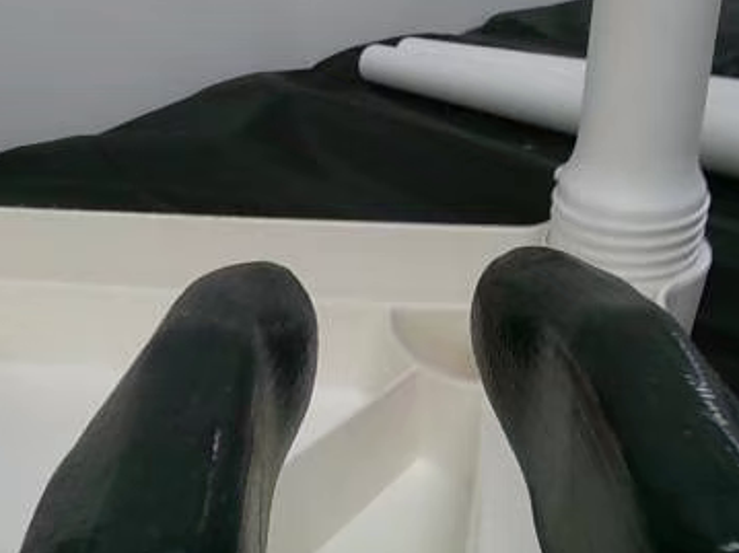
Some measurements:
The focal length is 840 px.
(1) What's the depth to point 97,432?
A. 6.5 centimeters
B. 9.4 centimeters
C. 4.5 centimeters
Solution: A. 6.5 centimeters
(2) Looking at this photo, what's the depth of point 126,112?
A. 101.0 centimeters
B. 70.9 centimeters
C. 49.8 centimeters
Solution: C. 49.8 centimeters
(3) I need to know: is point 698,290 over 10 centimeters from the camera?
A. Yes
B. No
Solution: A. Yes
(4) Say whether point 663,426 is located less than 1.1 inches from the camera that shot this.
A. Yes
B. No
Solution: B. No
